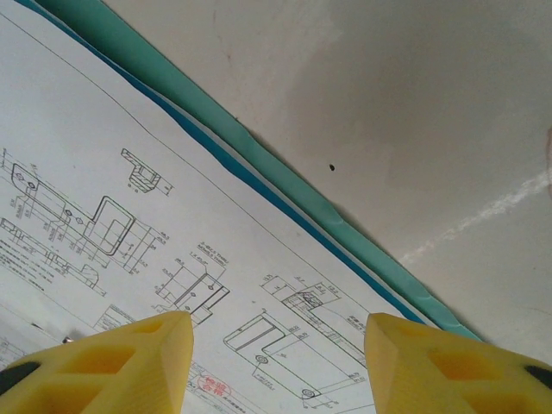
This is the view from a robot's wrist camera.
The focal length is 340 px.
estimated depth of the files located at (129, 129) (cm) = 13.3
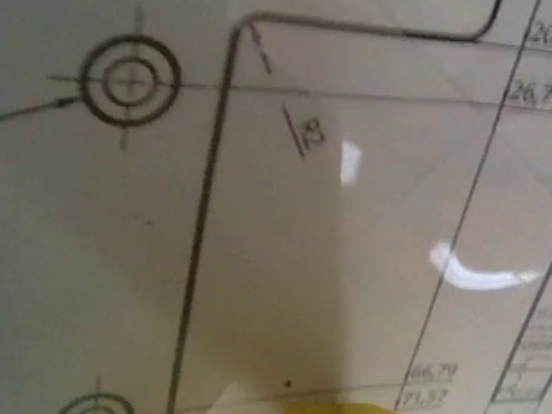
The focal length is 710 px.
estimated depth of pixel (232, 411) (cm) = 8.5
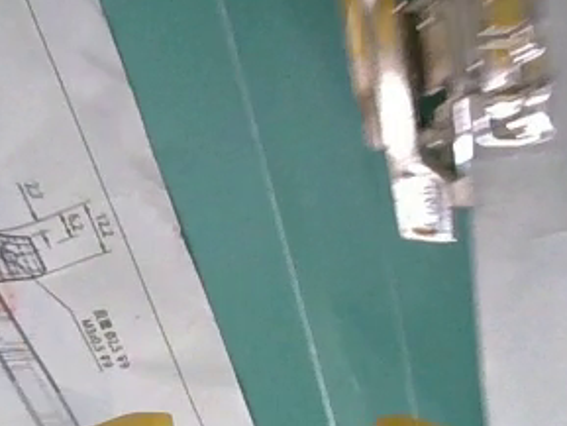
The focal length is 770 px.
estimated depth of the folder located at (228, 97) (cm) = 13.4
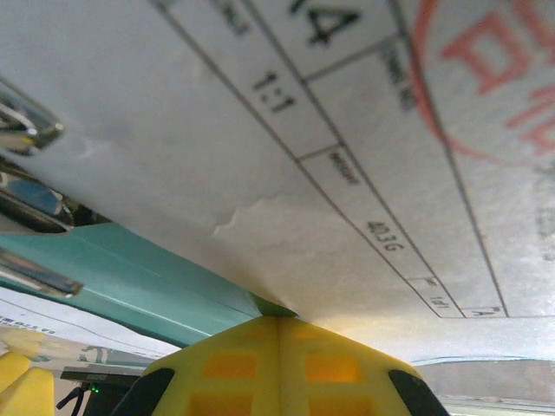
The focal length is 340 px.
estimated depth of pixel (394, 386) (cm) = 5.8
